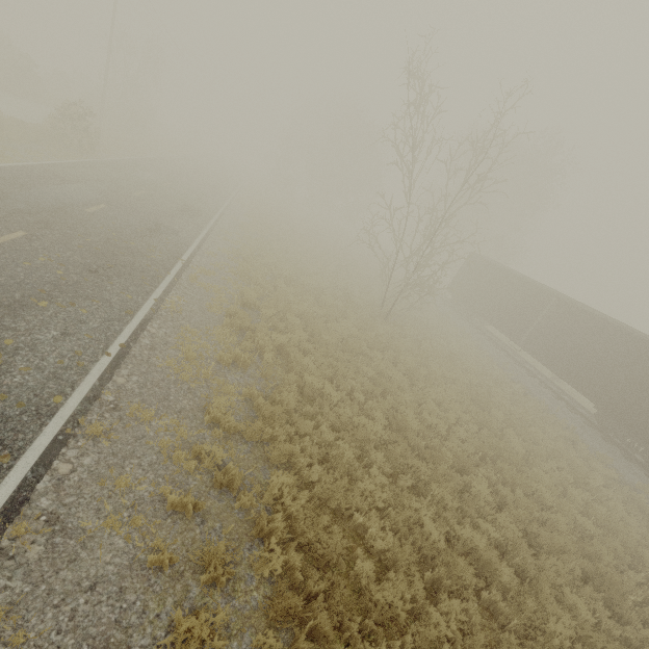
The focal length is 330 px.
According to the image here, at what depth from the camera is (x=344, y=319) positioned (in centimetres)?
1470

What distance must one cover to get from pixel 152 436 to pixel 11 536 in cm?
212

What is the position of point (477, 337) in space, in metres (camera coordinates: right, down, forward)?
(11.05, 0.94, 23.99)

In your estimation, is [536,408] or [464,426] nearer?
[464,426]

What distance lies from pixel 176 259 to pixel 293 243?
42.0ft

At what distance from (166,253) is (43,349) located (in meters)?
7.04

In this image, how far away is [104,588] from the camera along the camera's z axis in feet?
12.6

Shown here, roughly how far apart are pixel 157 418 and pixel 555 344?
20504 millimetres

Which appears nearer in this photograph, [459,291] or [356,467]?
[356,467]

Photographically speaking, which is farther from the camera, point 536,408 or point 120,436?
point 536,408

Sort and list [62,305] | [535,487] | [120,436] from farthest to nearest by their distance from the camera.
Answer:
[535,487] → [62,305] → [120,436]

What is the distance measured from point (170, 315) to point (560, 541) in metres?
11.2

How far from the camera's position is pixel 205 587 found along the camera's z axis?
4.27 m

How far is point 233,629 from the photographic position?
159 inches

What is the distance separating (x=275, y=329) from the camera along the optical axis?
11.5 metres

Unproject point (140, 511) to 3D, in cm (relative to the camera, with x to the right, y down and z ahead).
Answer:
(-258, 262, 468)

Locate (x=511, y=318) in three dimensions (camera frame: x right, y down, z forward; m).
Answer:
(12.34, -0.38, 22.02)

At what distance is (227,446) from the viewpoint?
6.30 m

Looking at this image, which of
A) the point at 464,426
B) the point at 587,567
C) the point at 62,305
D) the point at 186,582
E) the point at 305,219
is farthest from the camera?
the point at 305,219

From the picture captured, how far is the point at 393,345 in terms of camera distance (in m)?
14.4
